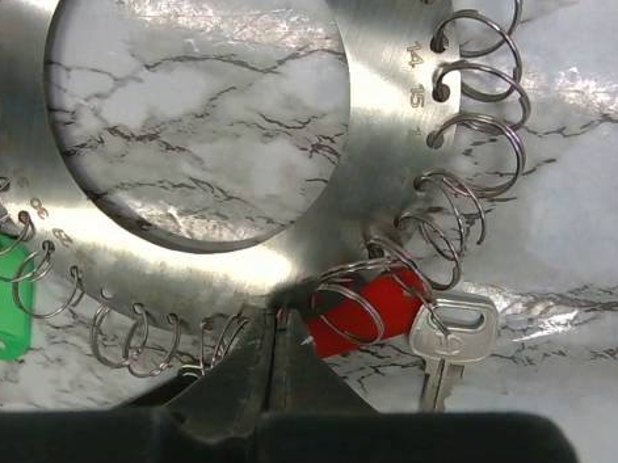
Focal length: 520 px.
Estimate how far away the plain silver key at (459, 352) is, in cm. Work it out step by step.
Actual span ≈ 2.2 cm
Edges: (412, 352), (490, 352)
Span in pixels = 490 − 412 = 78 px
Depth = focal length × actual span ÷ span in pixels = 520 × 2.2 ÷ 78 = 14.7 cm
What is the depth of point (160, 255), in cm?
15.4
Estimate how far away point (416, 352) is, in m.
0.151
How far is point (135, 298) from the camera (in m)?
0.160
